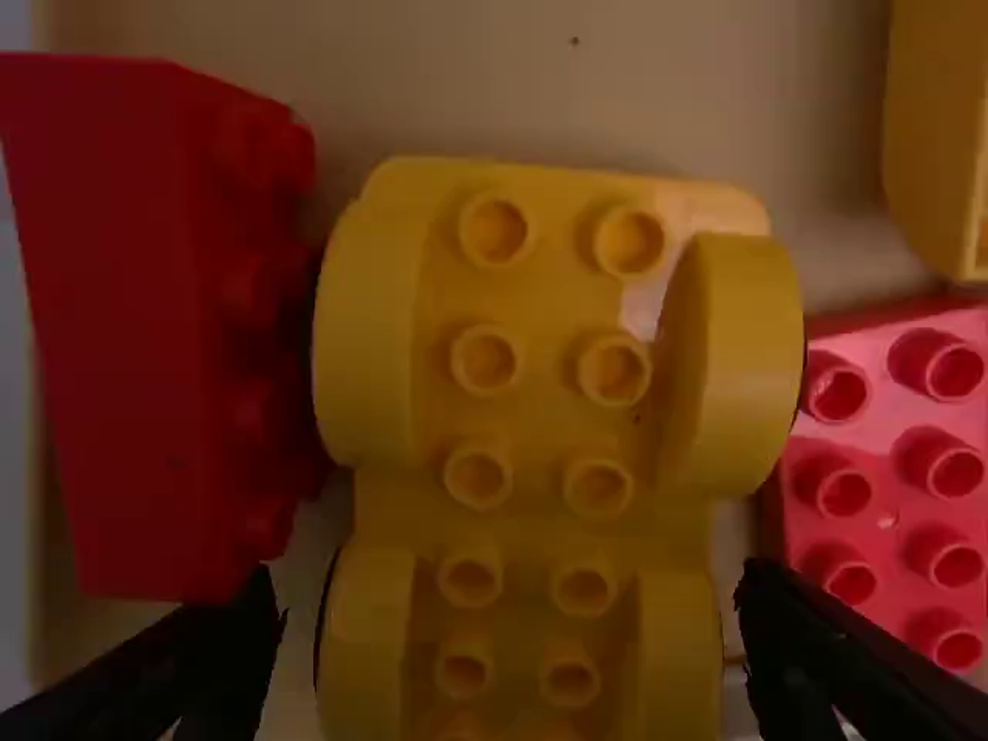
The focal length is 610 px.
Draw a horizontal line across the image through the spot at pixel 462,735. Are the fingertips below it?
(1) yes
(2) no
(2)
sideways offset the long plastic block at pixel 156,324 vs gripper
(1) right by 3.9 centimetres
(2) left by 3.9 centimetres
(2)
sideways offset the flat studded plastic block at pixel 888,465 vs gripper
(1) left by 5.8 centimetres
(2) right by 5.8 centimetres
(2)
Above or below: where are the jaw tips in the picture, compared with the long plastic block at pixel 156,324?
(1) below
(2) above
(1)
